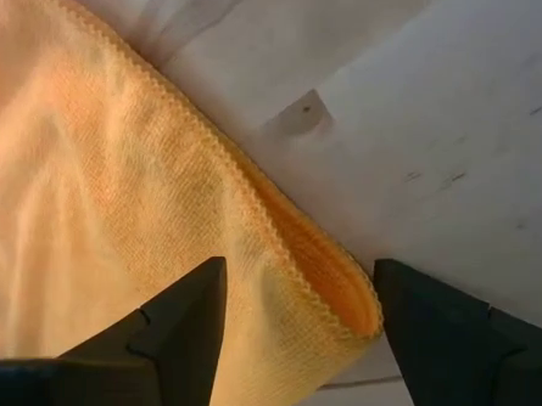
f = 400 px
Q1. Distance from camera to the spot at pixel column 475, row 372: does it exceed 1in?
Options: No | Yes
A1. Yes

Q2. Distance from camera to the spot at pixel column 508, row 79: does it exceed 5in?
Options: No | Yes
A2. No

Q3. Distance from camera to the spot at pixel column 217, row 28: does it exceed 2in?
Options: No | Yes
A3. Yes

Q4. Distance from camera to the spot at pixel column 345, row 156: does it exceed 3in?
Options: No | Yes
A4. Yes

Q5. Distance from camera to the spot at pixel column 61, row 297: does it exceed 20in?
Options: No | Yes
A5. No

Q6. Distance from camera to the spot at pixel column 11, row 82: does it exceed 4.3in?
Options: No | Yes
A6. Yes

